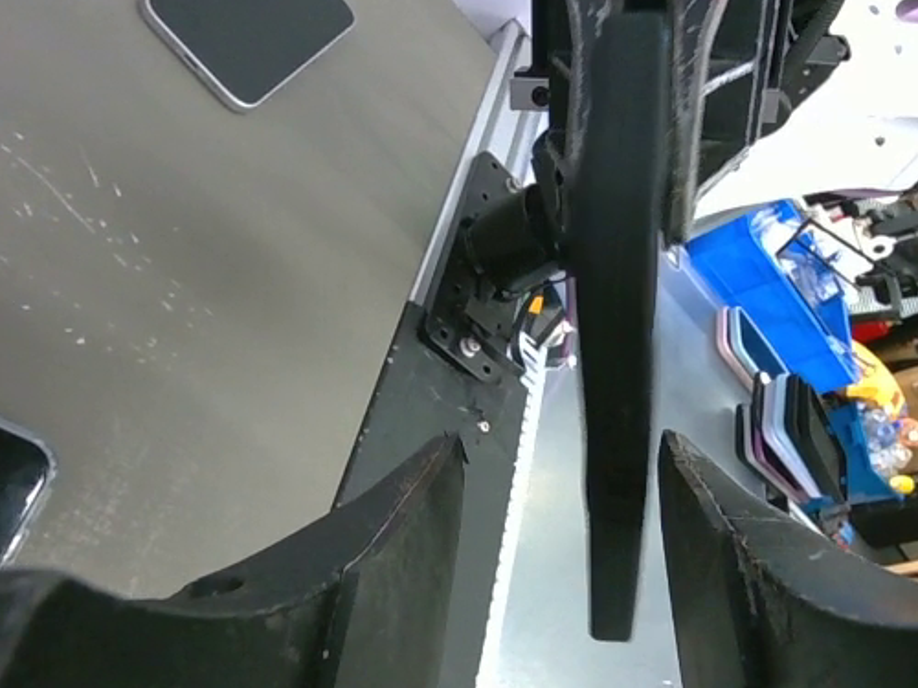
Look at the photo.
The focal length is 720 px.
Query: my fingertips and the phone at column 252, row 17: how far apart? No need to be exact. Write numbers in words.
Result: three hundred eighty-three millimetres
